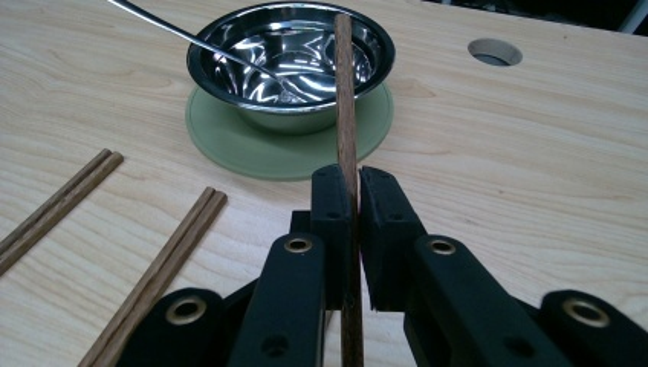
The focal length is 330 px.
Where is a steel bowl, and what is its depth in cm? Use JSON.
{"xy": [277, 34], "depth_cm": 26.5}
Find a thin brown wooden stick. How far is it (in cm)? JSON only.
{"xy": [86, 179], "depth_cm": 21.1}
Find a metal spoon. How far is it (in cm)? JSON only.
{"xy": [294, 95], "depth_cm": 25.1}
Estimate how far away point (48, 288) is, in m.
0.172
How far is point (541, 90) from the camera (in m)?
0.279
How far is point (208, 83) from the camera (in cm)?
19.7
